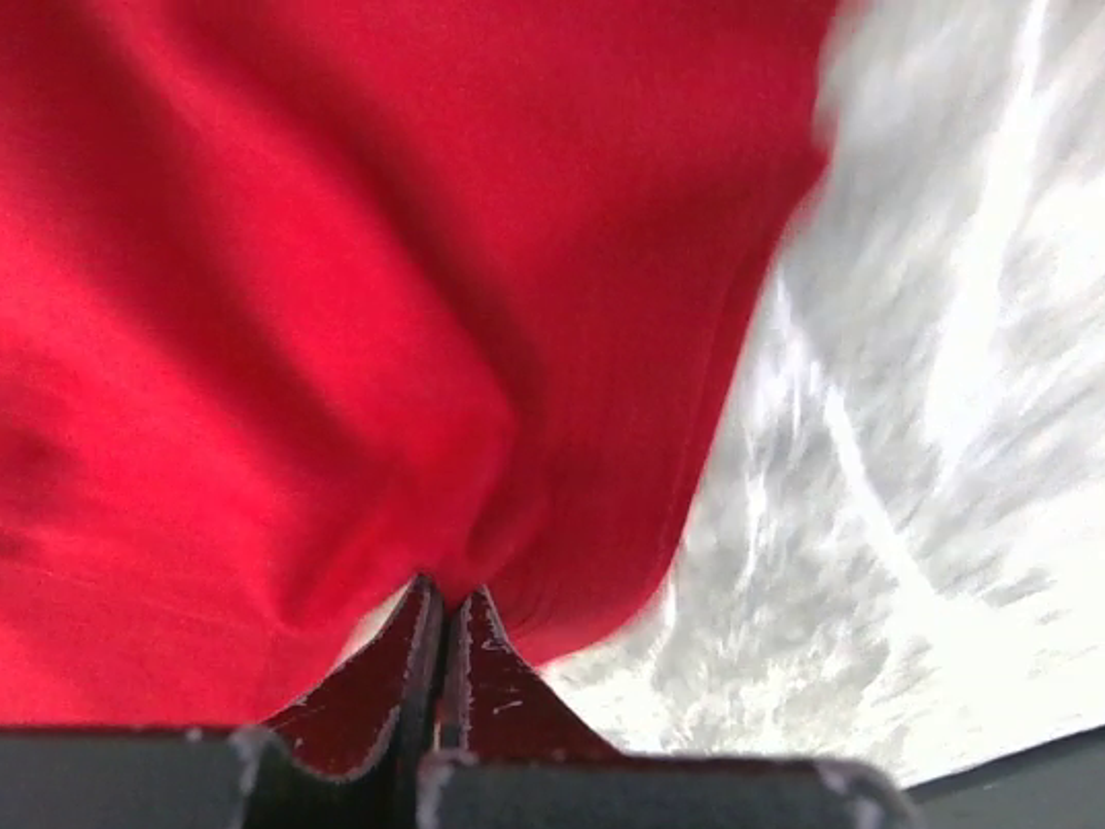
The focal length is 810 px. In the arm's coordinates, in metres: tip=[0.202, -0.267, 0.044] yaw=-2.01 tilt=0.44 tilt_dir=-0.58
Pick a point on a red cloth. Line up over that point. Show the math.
Red cloth: pixel (250, 313)
Spot straight below the gripper: (453, 557)
Error right in the picture ≈ -0.036 m
Error up in the picture ≈ 0.048 m
Picture right, in the arm's axes = (cos(yaw), sin(yaw)) = (cos(-2.01), sin(-2.01)) = (-0.425, -0.905)
Picture up, in the arm's axes = (-sin(yaw), cos(yaw)) = (0.905, -0.425)
Move = error right · picture right + error up · picture up = -0.036 · (-0.425, -0.905) + 0.048 · (0.905, -0.425) = (0.059, 0.012) m
Target = tip + move = (0.202, -0.267) + (0.059, 0.012) = (0.261, -0.255) m
Distance to move = √(0.059² + 0.012²) = 0.060 m
Lined up before moving (within 0.02 m)? 0.060 ≥ 0.02, so no
